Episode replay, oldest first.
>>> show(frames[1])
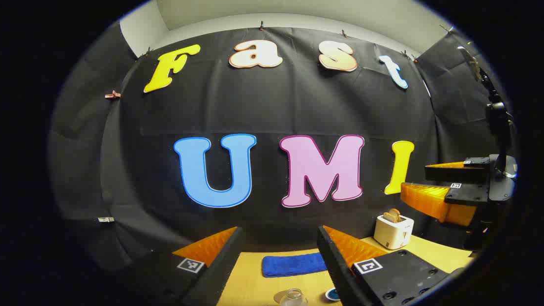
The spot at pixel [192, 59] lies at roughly 58.0 cm from the camera.
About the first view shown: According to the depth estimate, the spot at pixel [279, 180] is 59.4 cm from the camera.
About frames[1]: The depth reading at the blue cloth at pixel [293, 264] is 52.0 cm.
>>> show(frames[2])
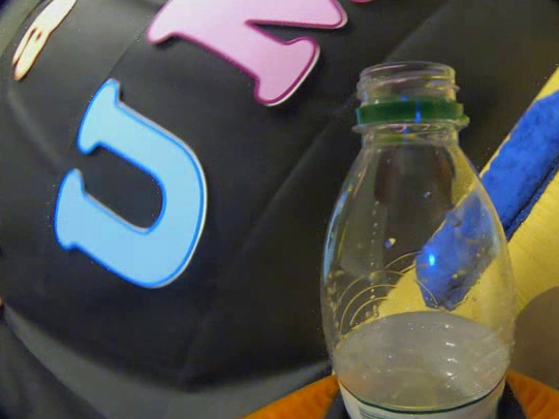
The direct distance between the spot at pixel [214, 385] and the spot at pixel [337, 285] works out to 78.2 cm.
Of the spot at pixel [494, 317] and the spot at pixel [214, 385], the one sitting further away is the spot at pixel [214, 385].
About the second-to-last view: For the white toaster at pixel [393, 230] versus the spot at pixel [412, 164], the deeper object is the spot at pixel [412, 164].
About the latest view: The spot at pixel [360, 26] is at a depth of 41.5 cm.
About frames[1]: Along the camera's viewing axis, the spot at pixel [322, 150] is 59.8 cm out.
